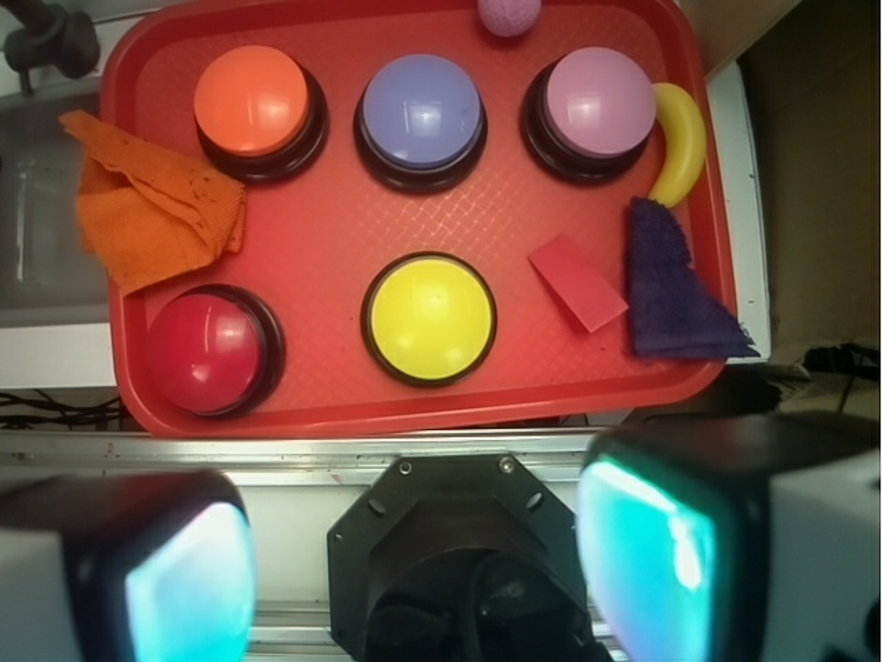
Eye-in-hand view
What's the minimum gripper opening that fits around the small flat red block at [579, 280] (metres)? About 0.032 m across.
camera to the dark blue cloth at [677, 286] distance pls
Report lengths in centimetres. Depth: 28.9 cm.
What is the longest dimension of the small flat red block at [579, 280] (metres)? About 0.066 m.
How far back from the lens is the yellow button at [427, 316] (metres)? I'd say 0.271 m.
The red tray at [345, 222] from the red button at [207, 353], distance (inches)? The distance is about 4.8 in.
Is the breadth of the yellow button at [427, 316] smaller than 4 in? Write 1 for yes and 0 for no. 1
